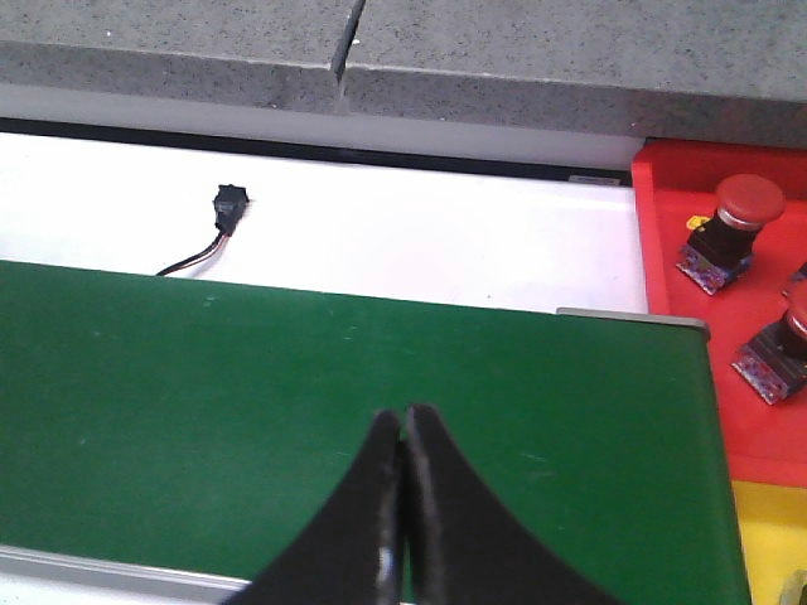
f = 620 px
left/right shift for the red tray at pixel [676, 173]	7.7 inches right
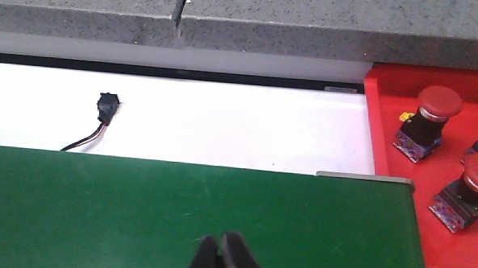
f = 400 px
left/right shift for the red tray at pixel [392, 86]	7.7 inches right
